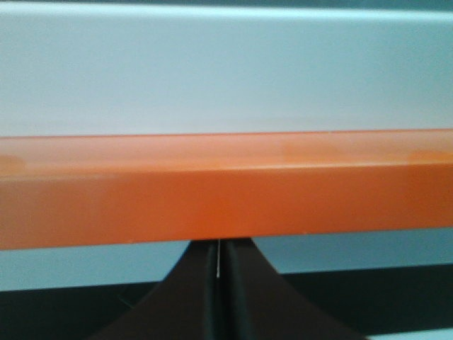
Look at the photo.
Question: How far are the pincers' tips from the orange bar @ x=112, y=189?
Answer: roughly 46 mm

